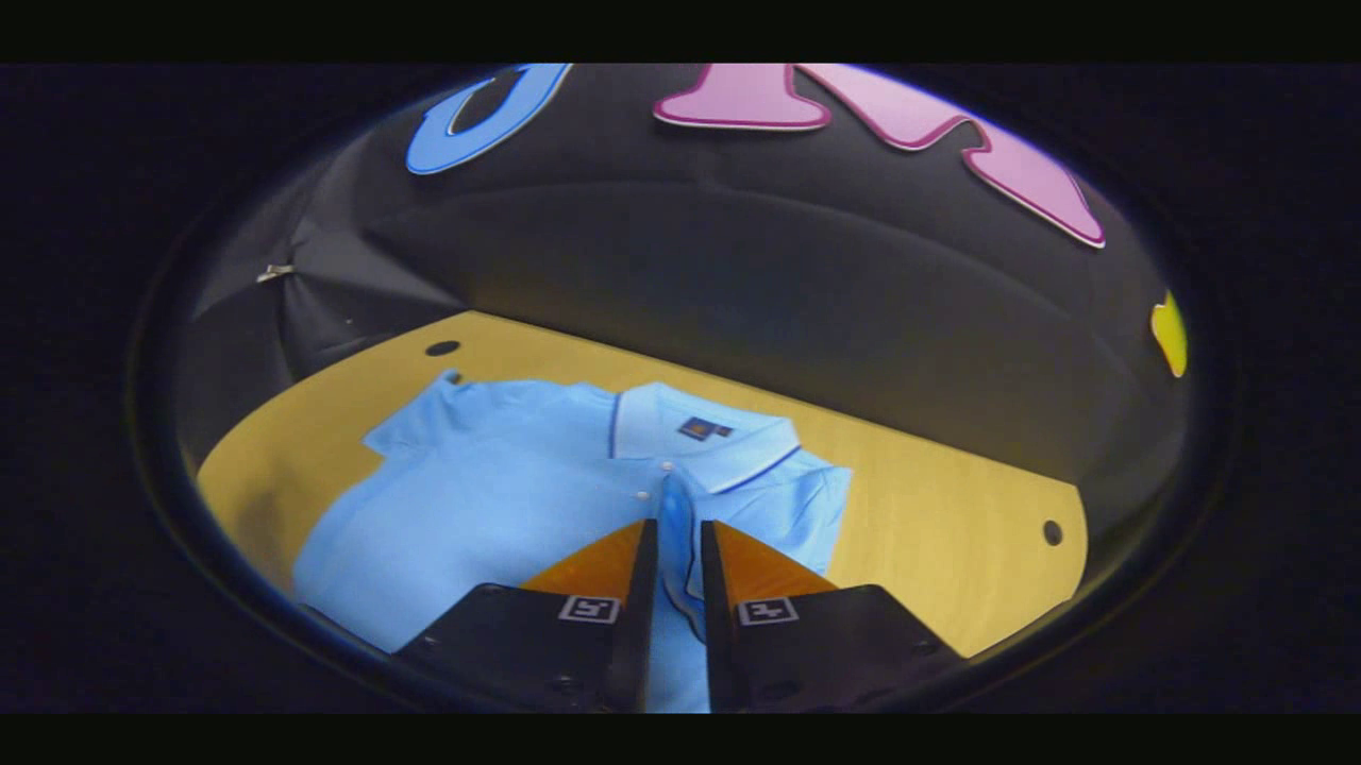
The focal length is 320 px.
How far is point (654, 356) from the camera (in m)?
0.411
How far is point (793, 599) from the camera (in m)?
0.067
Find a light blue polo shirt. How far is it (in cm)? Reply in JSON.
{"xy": [532, 463], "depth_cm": 24.0}
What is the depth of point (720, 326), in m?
0.328
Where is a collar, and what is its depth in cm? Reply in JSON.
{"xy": [725, 463], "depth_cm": 26.6}
